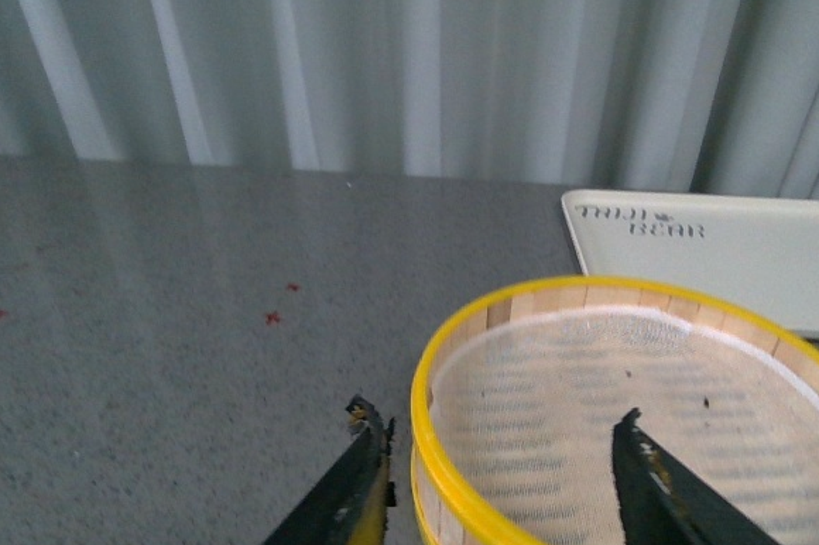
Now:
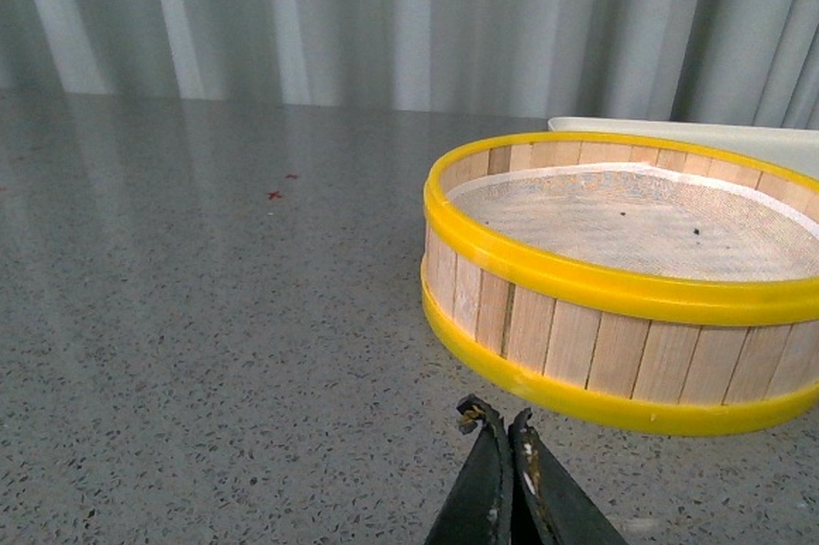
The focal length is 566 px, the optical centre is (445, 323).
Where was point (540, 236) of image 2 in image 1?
[538, 414]
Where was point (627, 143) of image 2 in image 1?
[636, 288]
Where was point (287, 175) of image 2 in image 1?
[288, 285]
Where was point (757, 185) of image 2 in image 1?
[774, 351]
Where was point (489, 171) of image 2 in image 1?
[488, 325]
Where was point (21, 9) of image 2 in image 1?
[36, 81]
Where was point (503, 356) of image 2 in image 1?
out of view
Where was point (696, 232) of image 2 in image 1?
[706, 404]
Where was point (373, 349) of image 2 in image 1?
out of view
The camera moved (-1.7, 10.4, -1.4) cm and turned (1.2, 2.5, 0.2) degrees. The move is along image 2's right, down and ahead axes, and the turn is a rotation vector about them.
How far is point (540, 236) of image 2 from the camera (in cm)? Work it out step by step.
Same point in image 1: (538, 414)
Lens distortion: small
With the camera's turn undone = (538, 414) rotated by (-1.2, -2.5, -0.2) degrees = (513, 425)
Disparity in y = 425 - 236 = 189 px
Pixels from centre = 425 - 323 = 102 px
Depth = (focal length · move down - pixels from centre · move ahead) / disparity = (566 · 10.4 - 102 · (-1.4)) / 189 = (5886.4 - (-142.8)) / 189 = 6029.2 / 189 = 31.9 cm
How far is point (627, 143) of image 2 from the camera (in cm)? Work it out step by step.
Same point in image 1: (636, 288)
Lens distortion: small
With the camera's turn undone = (636, 288) rotated by (-1.2, -2.5, -0.2) degrees = (609, 300)
Disparity in y = 300 - 143 = 157 px
Pixels from centre = 300 - 323 = -23 px
Depth = (focal length · move down - pixels from centre · move ahead) / disparity = (566 · 10.4 - (-23) · (-1.4)) / 157 = (5886.4 - 32.2) / 157 = 5854.2 / 157 = 37.3 cm
